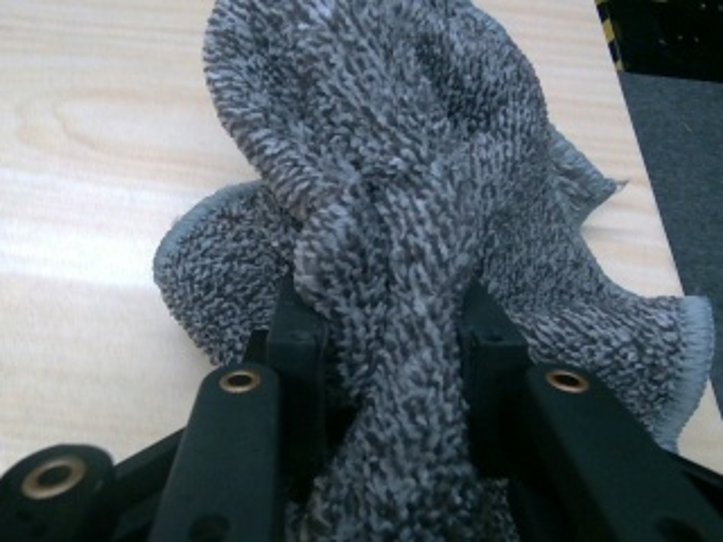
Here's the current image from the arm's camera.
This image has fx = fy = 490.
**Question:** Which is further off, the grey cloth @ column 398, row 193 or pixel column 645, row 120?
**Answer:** pixel column 645, row 120

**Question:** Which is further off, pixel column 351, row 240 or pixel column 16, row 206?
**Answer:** pixel column 16, row 206

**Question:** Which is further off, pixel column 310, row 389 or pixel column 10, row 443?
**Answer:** pixel column 10, row 443

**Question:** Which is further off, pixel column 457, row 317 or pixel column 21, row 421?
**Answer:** pixel column 21, row 421

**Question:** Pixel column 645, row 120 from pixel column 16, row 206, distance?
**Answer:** roughly 126.2 cm

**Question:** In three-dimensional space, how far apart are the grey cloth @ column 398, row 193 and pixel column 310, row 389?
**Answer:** roughly 3.8 cm

